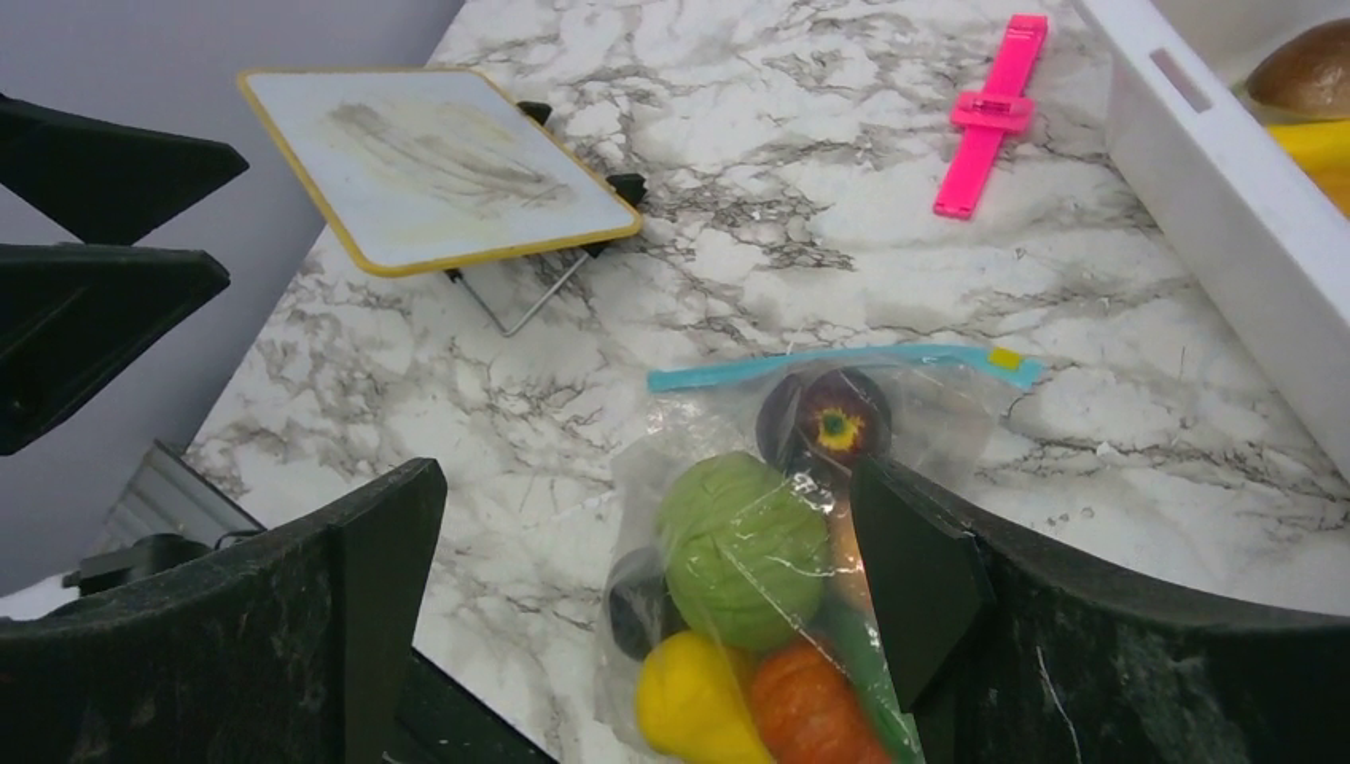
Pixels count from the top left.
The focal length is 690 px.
A grasp on the green ball near <742, 532> requires a jaw opening of about 81 mm.
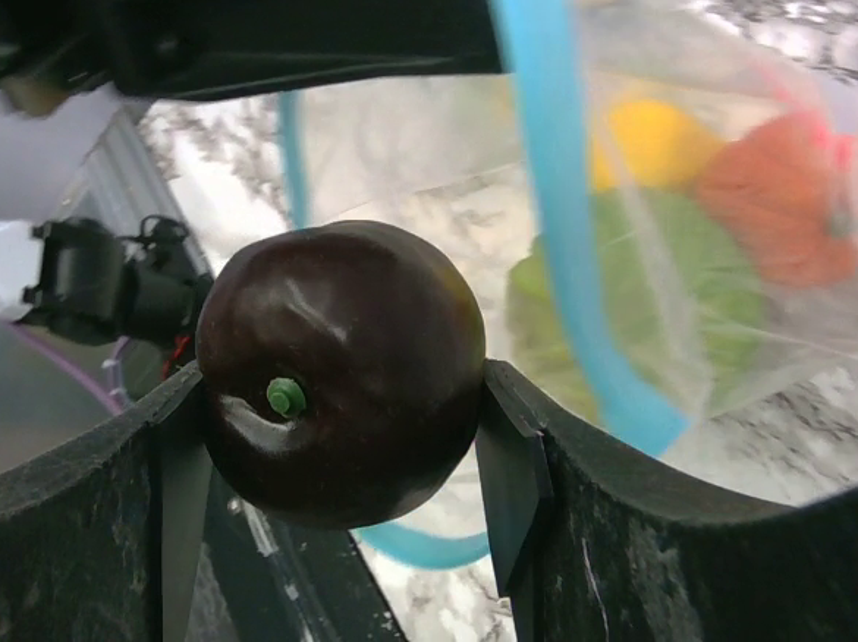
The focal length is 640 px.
A grasp on the dark red-brown fruit requires a jaw opening of about 52 mm.
